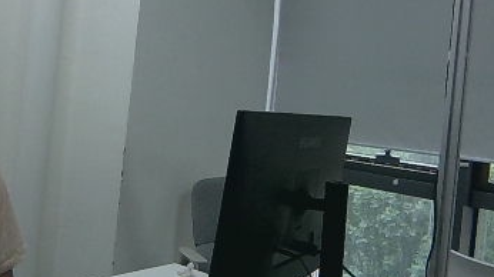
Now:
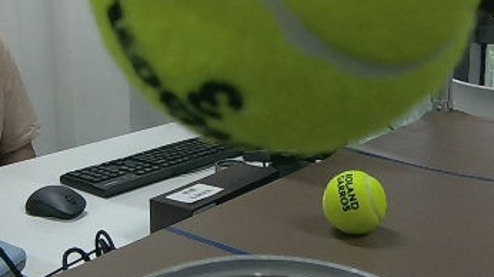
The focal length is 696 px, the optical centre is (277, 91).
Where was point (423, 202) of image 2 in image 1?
out of view
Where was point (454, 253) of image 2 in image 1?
out of view
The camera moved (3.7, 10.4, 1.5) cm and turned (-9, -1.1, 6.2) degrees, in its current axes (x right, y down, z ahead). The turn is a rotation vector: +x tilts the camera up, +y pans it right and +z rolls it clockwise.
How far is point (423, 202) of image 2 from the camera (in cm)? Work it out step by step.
Same point in image 1: out of view, so can't triangulate
Depth by eye ≈ 87.9 cm
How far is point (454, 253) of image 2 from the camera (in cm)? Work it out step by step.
Same point in image 1: out of view, so can't triangulate
Depth by eye ≈ 72.0 cm
